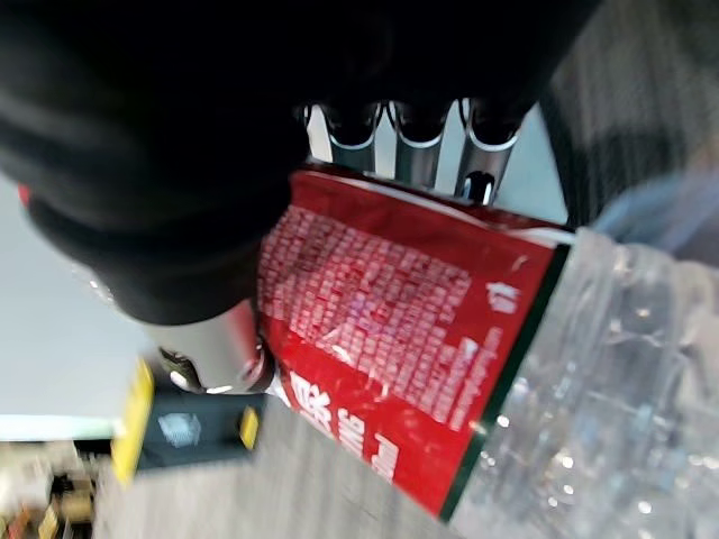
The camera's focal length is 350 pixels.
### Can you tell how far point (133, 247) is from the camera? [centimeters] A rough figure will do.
6 centimeters.

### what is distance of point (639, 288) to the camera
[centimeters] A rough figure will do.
8 centimeters.

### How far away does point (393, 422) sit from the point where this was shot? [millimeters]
93 millimeters.

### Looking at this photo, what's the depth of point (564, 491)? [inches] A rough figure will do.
3 inches.

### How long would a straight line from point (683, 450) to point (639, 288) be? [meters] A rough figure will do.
0.03 meters.

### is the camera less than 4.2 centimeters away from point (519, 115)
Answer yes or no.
No.

